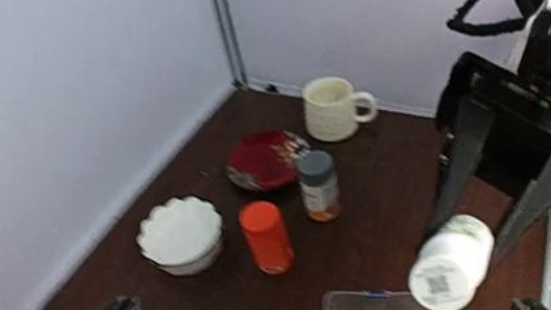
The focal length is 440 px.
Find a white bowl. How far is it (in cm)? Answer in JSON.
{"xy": [180, 238], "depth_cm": 64.1}
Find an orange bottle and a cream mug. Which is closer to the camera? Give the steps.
Orange bottle: at (261, 220), depth ≈ 55.4 cm
Cream mug: at (330, 101), depth ≈ 85.2 cm
Compare the depths: 55.4 < 85.2
Closer: orange bottle
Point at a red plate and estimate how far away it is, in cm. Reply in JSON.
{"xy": [264, 161], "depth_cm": 79.5}
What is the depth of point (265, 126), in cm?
89.4
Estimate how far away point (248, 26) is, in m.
1.00
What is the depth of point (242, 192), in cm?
74.9
